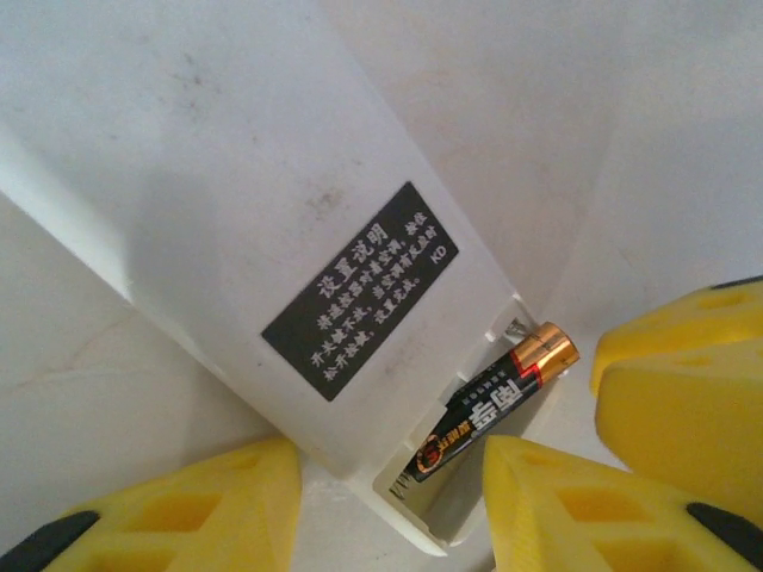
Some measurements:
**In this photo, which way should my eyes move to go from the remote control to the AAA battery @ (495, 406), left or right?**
Right

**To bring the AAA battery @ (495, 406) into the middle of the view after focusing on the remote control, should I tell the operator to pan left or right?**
Right

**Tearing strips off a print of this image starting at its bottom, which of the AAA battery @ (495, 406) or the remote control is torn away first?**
The AAA battery

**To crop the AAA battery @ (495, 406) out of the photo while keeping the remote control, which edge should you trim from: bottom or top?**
Bottom

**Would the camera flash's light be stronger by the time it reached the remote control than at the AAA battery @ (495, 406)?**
Yes

